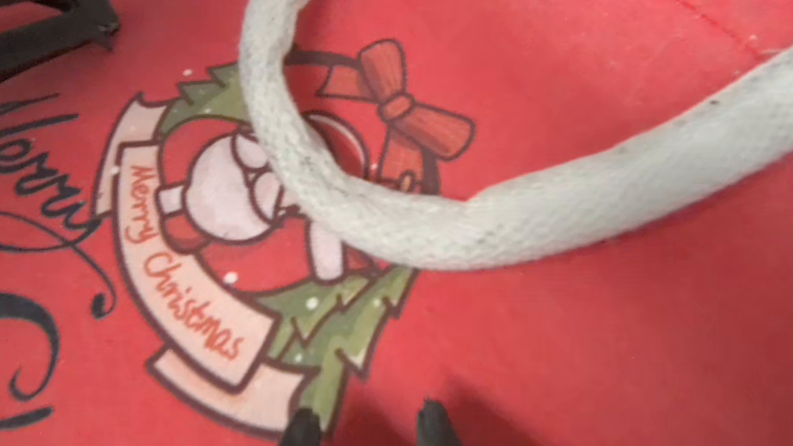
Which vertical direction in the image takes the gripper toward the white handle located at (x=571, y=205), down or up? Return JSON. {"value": "up"}
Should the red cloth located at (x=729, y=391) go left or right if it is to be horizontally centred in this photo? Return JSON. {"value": "left"}
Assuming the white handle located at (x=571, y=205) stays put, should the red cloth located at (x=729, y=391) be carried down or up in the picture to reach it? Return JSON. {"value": "up"}
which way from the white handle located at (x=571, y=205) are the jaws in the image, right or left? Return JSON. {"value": "left"}
